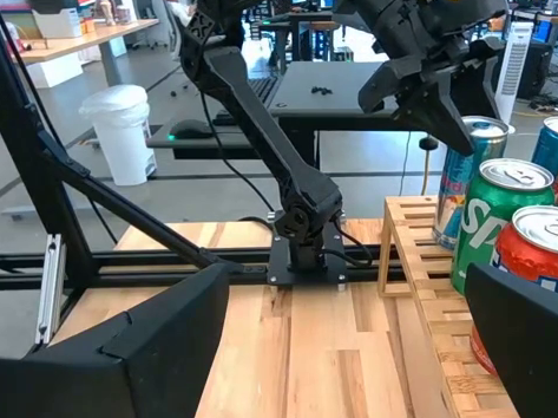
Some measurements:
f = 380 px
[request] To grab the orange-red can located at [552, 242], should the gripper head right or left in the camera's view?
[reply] right
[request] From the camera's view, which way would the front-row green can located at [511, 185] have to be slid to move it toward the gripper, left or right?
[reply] left
